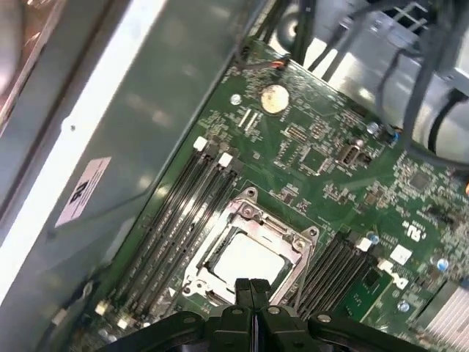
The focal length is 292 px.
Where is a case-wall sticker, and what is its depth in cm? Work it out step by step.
Location: (82, 192)
Endpoints: (65, 223), (102, 156)
Apparent span = √((102 − 65)² + (223 − 156)²) = 77 px
Real span ≈ 3.0 cm
Depth = focal length × real span / apparent span = 292 × 3.0 / 77 = 11.4 cm
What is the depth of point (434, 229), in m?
0.218
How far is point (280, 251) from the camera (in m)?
0.218
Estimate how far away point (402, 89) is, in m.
0.219
